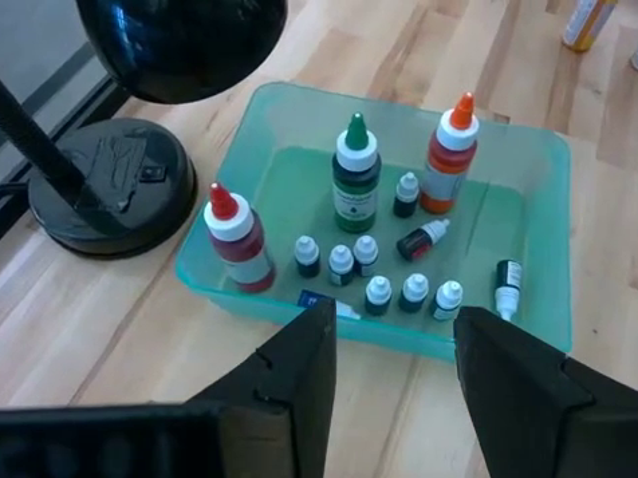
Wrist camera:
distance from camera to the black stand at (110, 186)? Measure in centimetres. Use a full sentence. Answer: Seen from the camera, the black stand at (110, 186) lies at a depth of 36.8 cm.
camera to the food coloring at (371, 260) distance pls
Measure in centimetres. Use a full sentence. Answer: From the viewpoint of this photo, the food coloring at (371, 260) is 32.3 cm away.
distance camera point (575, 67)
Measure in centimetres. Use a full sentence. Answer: From where the picture was taken, point (575, 67) is about 44.6 cm away.
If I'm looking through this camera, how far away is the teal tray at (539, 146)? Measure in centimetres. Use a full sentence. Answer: The photo places the teal tray at (539, 146) at a depth of 33.2 cm.
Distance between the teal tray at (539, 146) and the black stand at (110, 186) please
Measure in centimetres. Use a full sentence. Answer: Measured point to point, the teal tray at (539, 146) and the black stand at (110, 186) are 34.7 cm apart.
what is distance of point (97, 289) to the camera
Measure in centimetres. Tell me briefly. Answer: The photo places point (97, 289) at a depth of 35.4 cm.
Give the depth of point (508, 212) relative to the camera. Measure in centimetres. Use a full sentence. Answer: The estimated depth of point (508, 212) from the camera is 36.6 cm.
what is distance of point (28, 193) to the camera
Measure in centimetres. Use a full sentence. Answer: In this image, the depth of point (28, 193) is roughly 36.5 cm.
